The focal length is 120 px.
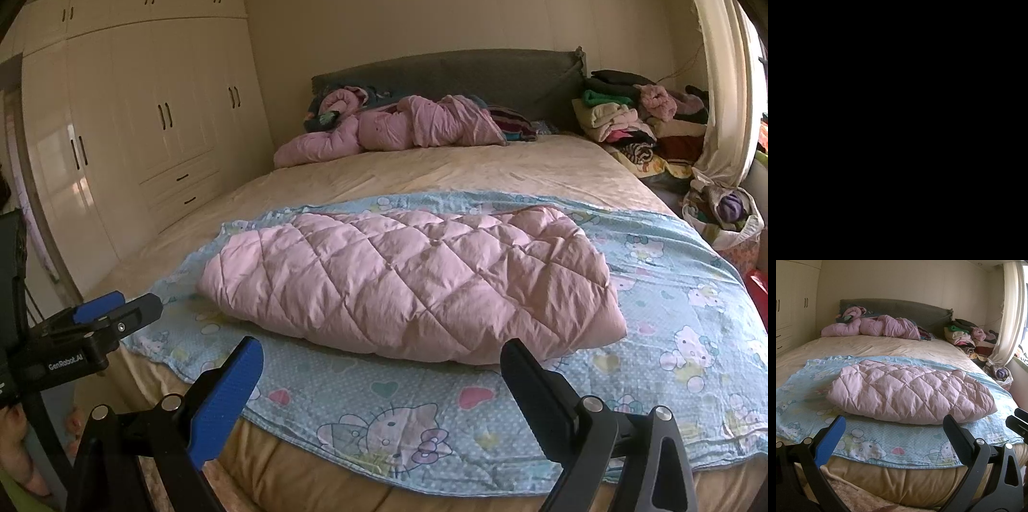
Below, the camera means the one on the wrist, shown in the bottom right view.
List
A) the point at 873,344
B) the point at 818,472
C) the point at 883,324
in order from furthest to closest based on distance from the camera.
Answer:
the point at 883,324, the point at 873,344, the point at 818,472

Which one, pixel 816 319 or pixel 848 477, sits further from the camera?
pixel 816 319

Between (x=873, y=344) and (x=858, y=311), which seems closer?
(x=873, y=344)

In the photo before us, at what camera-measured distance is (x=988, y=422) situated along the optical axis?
0.38 metres

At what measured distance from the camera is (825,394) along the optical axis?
380 mm

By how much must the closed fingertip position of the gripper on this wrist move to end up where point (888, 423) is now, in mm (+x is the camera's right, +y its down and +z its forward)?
(-29, 76, 198)

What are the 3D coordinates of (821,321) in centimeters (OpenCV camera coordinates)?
(-178.4, -143.9, 194.2)

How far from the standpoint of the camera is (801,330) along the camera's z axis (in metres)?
1.55

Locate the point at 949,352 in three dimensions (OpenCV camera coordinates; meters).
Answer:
(0.527, -0.368, 1.216)

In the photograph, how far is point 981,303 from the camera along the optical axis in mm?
1763

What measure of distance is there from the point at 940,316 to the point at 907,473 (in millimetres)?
2303

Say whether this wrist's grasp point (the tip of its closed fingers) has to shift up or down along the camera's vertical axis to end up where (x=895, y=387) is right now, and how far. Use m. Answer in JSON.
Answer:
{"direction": "up", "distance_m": 0.027}

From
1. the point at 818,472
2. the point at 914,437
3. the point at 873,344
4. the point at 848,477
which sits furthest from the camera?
the point at 873,344

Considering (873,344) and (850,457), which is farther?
(873,344)

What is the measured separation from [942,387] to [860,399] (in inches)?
9.78

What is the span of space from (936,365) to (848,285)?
2424 millimetres

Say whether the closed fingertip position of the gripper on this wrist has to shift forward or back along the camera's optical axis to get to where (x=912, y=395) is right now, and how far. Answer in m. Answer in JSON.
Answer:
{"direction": "forward", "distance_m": 0.182}

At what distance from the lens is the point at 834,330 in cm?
123.7

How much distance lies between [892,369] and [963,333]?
1723 millimetres

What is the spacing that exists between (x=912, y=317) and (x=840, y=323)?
121.6 centimetres

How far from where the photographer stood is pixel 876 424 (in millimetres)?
319

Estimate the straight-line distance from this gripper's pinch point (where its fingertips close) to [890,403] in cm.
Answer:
17.1

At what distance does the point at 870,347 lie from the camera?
970 mm

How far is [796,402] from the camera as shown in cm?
30.2

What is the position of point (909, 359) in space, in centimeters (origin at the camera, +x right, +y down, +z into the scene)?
(5.0, -17.8, 77.5)

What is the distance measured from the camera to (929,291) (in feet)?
5.72

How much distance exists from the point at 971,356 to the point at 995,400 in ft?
4.34
